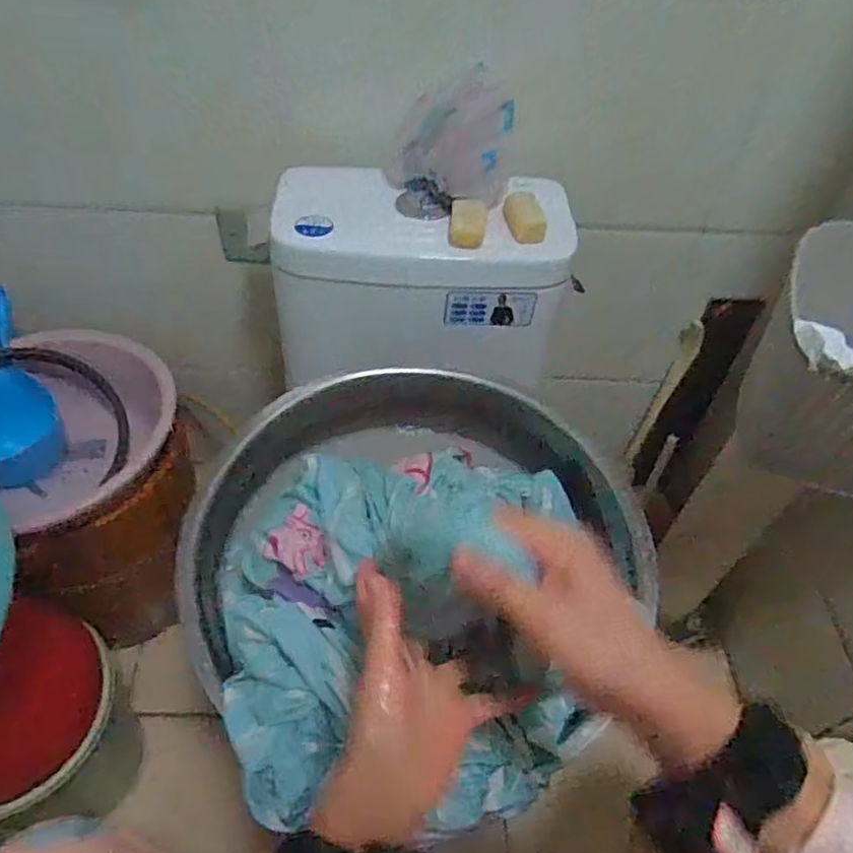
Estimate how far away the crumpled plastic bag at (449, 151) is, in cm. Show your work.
Endpoints: (480, 63), (406, 216)
Actual size ≈ 19.8 cm
Size in the image = √((480 − 406)² + (216 − 63)²) = 170 px
Focal length ≈ 660 px
Depth = focal length × actual size ÷ size in the image = 660 × 19.8 ÷ 170 = 76.9 cm
